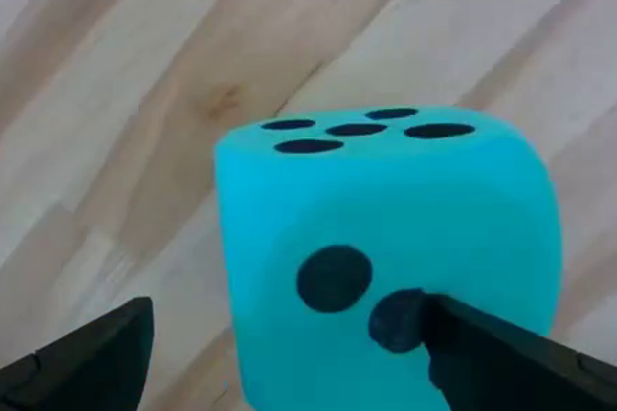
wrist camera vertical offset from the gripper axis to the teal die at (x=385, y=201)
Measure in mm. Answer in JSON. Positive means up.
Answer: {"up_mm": 30}
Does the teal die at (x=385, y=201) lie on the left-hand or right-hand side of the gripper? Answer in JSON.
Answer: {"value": "right"}
